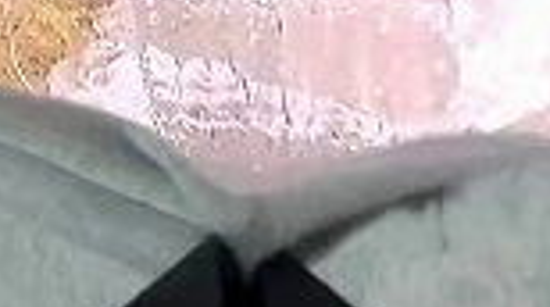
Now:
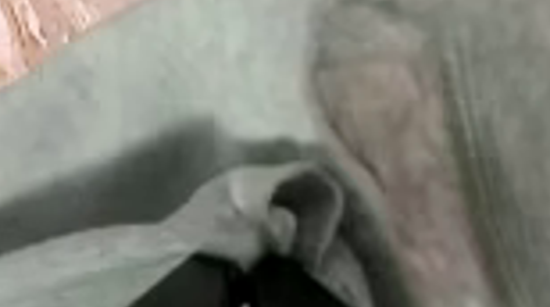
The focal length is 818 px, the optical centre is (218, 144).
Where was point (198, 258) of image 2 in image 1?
on the gripper
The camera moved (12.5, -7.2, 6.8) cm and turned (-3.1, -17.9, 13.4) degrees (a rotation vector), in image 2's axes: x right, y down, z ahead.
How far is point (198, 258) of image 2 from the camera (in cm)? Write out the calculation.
Match in image 1: it moves with the camera, so can't triangulate
Depth ≈ 14.8 cm
